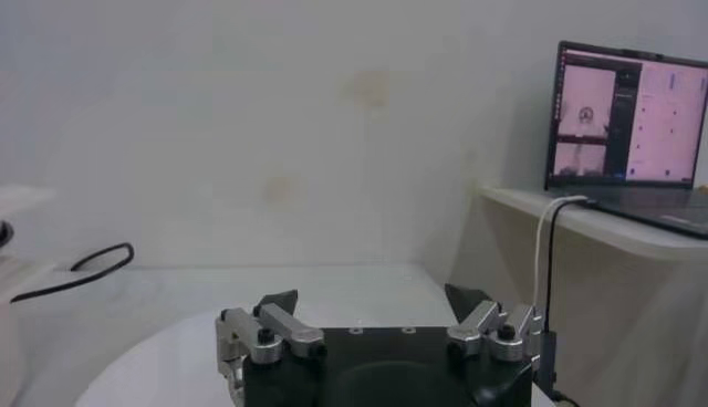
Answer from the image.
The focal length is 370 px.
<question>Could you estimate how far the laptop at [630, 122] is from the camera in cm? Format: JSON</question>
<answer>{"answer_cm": 69.3}</answer>
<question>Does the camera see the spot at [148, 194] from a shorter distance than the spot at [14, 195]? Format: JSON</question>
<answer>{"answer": false}</answer>
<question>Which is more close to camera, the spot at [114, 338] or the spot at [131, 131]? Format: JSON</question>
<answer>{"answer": "spot at [114, 338]"}</answer>
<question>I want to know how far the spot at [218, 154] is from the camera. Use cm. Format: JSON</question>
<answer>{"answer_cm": 59.5}</answer>
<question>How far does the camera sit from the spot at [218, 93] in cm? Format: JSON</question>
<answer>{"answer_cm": 57.2}</answer>
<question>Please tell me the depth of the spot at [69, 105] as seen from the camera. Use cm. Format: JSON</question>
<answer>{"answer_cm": 53.3}</answer>
